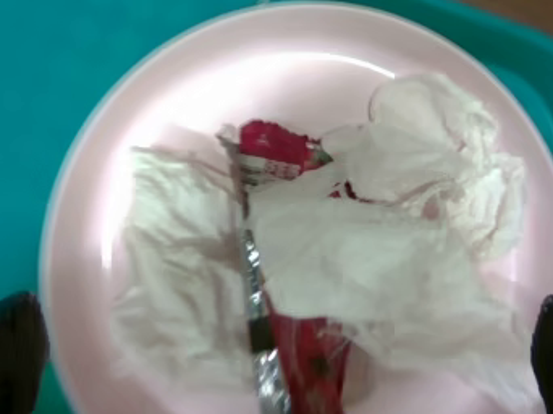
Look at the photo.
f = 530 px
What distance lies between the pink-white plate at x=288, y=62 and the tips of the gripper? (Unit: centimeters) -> About 11.2 cm from the pink-white plate at x=288, y=62.
